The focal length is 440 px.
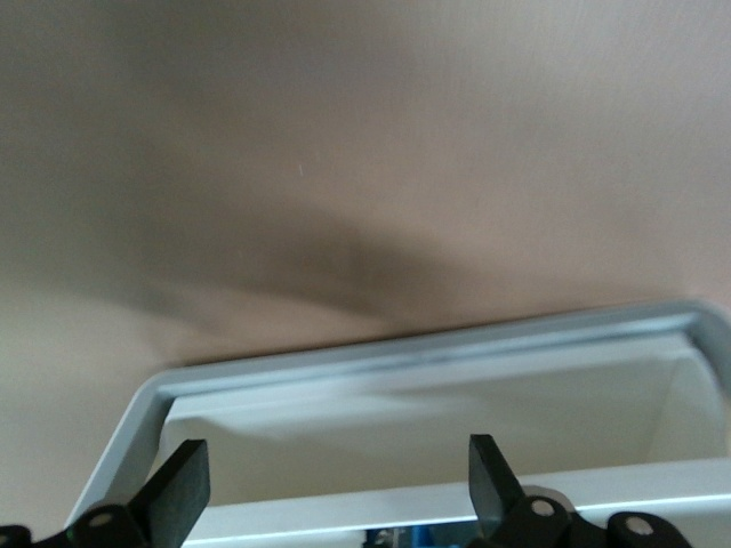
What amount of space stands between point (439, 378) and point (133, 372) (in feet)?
0.57

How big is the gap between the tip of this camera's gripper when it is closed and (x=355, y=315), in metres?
0.07

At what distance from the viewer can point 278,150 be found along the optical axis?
0.16 metres

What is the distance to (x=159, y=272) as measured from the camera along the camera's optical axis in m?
0.20

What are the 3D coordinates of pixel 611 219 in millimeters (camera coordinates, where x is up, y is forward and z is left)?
(24, 175, -97)

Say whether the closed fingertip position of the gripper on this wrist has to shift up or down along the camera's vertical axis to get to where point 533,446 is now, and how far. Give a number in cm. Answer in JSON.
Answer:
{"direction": "down", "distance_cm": 2.4}

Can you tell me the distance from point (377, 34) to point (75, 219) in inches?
5.67

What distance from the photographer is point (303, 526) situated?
0.512 ft

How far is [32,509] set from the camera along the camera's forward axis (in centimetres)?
37.5

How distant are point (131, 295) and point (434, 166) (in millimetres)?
154

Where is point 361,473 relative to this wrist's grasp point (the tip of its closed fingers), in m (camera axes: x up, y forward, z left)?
(-0.042, 0.071, -0.006)

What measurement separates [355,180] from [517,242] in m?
0.07

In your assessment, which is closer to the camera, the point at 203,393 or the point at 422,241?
the point at 422,241

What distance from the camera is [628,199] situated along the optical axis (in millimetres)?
169

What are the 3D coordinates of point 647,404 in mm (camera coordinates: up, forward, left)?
(-59, 205, -130)

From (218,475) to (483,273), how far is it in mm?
181

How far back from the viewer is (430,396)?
208mm

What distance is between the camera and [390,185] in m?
0.17

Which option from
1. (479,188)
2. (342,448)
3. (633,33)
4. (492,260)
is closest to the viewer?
(633,33)

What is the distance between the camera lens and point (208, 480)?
15.2 cm

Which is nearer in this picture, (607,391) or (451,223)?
(451,223)

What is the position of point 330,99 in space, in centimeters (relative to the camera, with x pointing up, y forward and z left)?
(6.1, 15.0, 1.3)

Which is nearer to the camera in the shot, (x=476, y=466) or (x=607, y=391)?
(x=476, y=466)

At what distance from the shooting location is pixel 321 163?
0.17 metres

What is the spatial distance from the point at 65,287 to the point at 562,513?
0.22 meters

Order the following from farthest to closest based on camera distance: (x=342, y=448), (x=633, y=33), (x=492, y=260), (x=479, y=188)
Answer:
(x=342, y=448) → (x=492, y=260) → (x=479, y=188) → (x=633, y=33)

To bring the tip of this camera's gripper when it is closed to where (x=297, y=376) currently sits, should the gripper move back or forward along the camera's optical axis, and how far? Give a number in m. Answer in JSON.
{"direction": "forward", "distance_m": 0.054}
